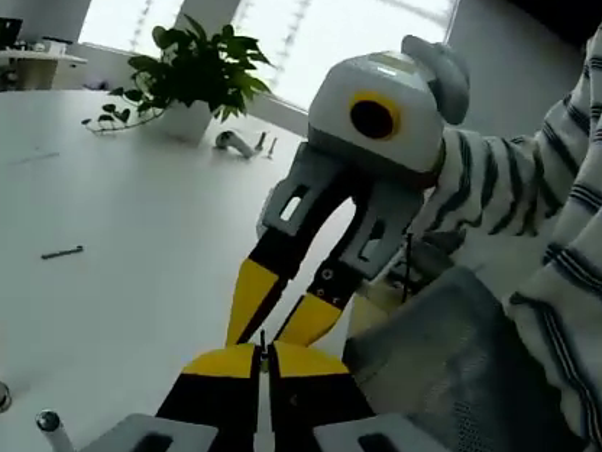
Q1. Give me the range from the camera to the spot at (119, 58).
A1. 2.552 meters

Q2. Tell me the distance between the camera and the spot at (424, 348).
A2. 0.268 meters

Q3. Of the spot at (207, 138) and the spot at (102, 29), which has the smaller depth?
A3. the spot at (207, 138)

